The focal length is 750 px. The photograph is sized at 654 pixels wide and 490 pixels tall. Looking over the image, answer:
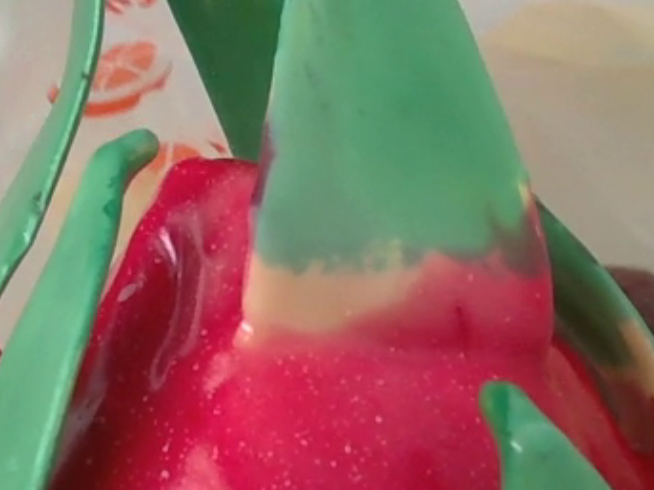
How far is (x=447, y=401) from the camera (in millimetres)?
63

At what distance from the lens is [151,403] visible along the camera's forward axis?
6.4 centimetres

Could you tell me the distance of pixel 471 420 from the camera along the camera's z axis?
6.3 centimetres

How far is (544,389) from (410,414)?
0.045 ft

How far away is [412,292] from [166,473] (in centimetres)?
2.6

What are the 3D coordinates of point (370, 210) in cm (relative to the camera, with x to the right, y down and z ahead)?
(0.4, -0.3, 6.5)

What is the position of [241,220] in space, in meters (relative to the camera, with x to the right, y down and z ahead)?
(-0.008, -0.002, 0.071)

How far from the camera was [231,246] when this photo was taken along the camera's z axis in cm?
7.0

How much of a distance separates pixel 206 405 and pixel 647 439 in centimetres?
4.6

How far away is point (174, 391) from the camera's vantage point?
0.06 metres

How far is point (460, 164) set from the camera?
0.07 metres

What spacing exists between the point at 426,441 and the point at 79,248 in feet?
0.12

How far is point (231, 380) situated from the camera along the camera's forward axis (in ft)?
0.21

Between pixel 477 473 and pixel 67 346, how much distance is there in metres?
0.04

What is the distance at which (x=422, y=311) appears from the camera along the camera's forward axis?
0.07m

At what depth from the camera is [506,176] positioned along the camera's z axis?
70 mm

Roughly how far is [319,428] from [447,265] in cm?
1.8

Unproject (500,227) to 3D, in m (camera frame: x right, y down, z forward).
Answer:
(0.016, -0.002, 0.069)
